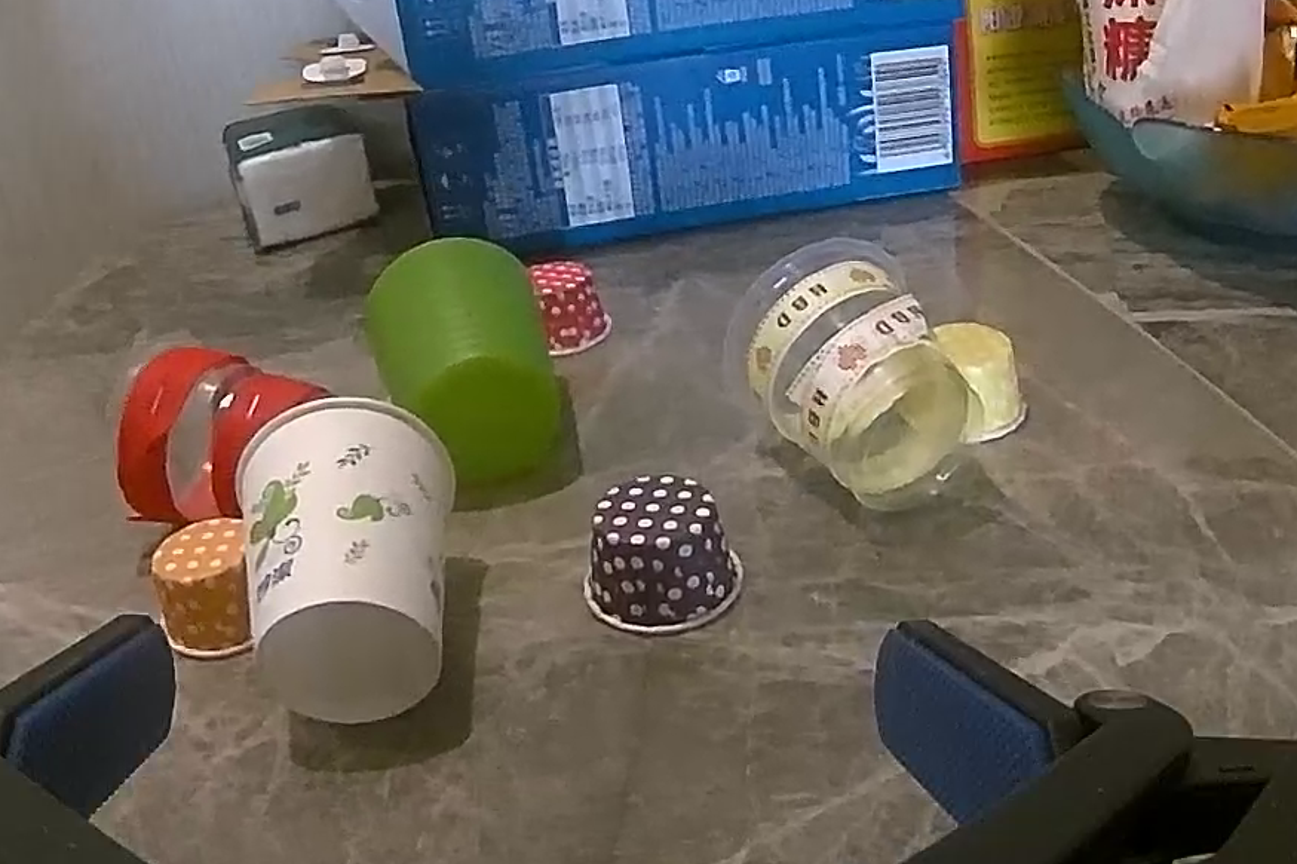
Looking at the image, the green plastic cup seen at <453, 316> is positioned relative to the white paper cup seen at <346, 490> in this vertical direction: up.
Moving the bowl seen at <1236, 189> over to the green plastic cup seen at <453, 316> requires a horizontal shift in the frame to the left.
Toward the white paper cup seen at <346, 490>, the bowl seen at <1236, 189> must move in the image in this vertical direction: down.
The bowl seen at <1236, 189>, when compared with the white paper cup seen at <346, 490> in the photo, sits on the right.
